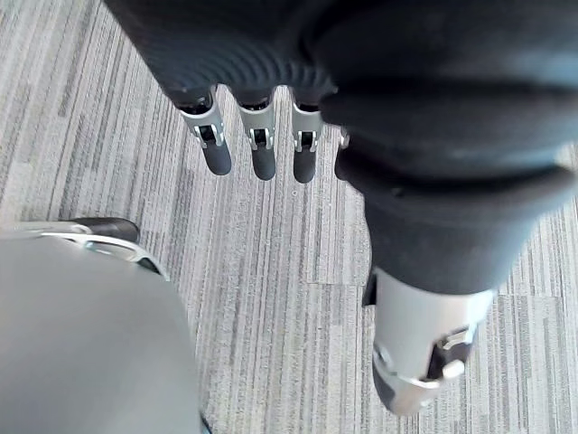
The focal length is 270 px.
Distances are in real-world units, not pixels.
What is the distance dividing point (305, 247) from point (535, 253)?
819mm

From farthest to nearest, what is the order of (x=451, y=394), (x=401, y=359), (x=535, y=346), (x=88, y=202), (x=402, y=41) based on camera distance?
(x=535, y=346) → (x=451, y=394) → (x=88, y=202) → (x=401, y=359) → (x=402, y=41)

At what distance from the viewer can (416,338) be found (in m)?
0.066

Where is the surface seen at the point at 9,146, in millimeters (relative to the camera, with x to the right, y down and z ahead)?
(-489, -134, 457)

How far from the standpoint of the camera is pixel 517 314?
2.687 ft

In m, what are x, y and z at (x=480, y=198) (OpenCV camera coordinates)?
(0.028, -0.004, 0.042)

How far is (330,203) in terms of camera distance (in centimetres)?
64.1

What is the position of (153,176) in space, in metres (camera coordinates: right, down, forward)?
(-0.274, -0.093, 0.523)

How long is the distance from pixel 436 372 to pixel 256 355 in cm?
49.5

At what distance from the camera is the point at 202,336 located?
50.6 centimetres

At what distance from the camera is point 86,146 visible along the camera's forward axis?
496 mm

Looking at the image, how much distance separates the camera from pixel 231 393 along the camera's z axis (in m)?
0.509

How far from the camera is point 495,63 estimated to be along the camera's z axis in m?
0.038

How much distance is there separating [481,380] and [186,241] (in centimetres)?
82.7

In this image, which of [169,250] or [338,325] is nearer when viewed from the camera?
[169,250]

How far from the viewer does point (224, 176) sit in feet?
1.859

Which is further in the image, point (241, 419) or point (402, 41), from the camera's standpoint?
point (241, 419)

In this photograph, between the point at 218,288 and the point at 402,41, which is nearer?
the point at 402,41

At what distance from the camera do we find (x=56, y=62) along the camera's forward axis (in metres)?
0.500

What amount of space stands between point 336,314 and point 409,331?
569 millimetres

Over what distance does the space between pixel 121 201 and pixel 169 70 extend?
52.9cm

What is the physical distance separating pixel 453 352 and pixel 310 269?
51.1 centimetres

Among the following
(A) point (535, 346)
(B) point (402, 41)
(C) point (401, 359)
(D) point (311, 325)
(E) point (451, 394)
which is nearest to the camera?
(B) point (402, 41)
